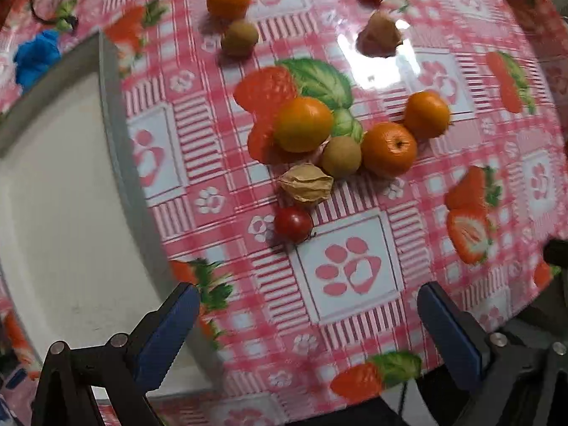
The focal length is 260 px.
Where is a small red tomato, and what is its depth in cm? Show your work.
Location: (294, 224)
Edges: (275, 214), (310, 232)
Apparent span = sqrt((310 - 275)^2 + (232 - 214)^2) = 39 px
Real span: about 2.4 cm
Distance from the camera = focal length * real span / apparent span = 260 * 2.4 / 39 = 16.0 cm
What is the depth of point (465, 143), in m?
0.189
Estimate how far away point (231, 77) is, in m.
0.164
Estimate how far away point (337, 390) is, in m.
0.182
